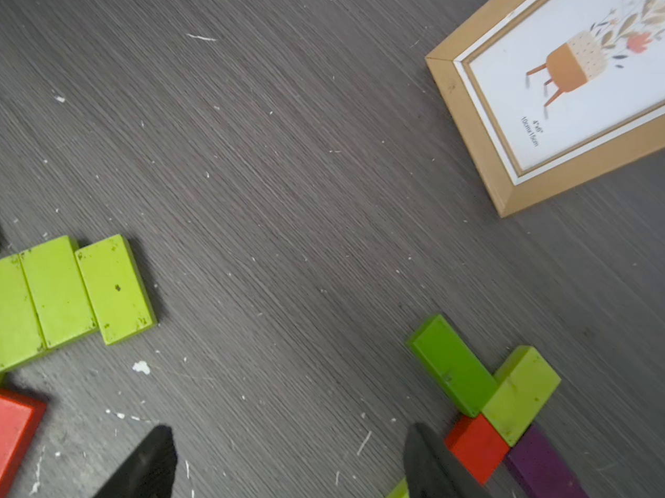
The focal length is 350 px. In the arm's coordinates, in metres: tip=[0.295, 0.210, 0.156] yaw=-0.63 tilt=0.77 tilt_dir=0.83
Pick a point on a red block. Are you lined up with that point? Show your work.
Red block: pixel (474, 449)
Spot straight below the gripper: (276, 390)
Error right in the picture ~ 0.124 m
Error up in the picture ~ -0.031 m
Picture right, in the arm's axes = (cos(yaw), sin(yaw)) = (cos(-0.63), sin(-0.63)) = (0.808, -0.589)
Picture up, in the arm's axes = (-sin(yaw), cos(yaw)) = (0.589, 0.808)
Move = error right * picture right + error up * picture up = 0.124 * (0.808, -0.589) + (-0.031) * (0.589, 0.808) = (0.082, -0.098) m
Target = tip + move = (0.295, 0.210) + (0.082, -0.098) = (0.377, 0.112) m
Distance to move = sqrt(0.082**2 + (-0.098)**2) = 0.128 m
Lined up (within 0.02 m)? 0.128 >= 0.02, so no
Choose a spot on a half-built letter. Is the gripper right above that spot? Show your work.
Half-built letter: pixel (501, 412)
Spot straight below the gripper: (276, 390)
Error right in the picture ~ 0.144 m
Error up in the picture ~ -0.011 m
Picture right, in the arm's axes = (cos(yaw), sin(yaw)) = (cos(-0.63), sin(-0.63)) = (0.808, -0.589)
Picture up, in the arm's axes = (-sin(yaw), cos(yaw)) = (0.589, 0.808)
Move = error right * picture right + error up * picture up = 0.144 * (0.808, -0.589) + (-0.011) * (0.589, 0.808) = (0.110, -0.094) m
Target = tip + move = (0.295, 0.210) + (0.110, -0.094) = (0.405, 0.116) m
Distance to move = sqrt(0.110**2 + (-0.094)**2) = 0.145 m
Lined up (within 0.02 m)? 0.145 >= 0.02, so no
